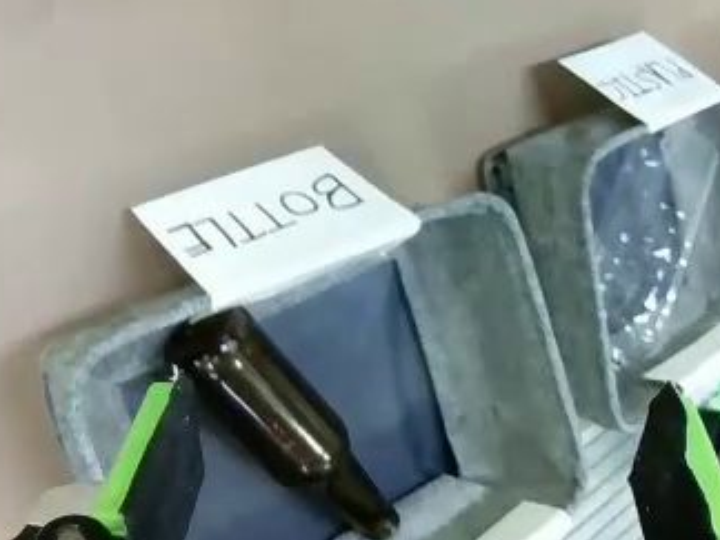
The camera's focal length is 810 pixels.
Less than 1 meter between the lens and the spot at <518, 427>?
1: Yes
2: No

1

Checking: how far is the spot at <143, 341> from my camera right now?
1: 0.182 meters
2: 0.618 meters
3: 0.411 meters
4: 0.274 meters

3

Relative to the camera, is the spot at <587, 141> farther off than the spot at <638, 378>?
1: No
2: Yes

1

